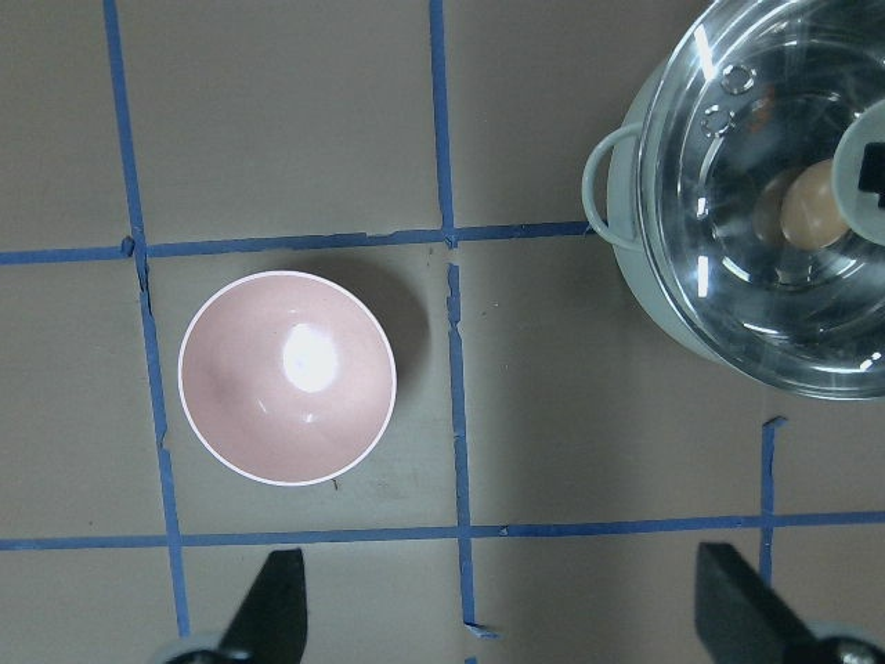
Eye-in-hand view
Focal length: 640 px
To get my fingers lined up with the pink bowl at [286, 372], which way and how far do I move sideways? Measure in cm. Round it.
Left 14 centimetres
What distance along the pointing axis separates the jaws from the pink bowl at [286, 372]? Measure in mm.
338 millimetres
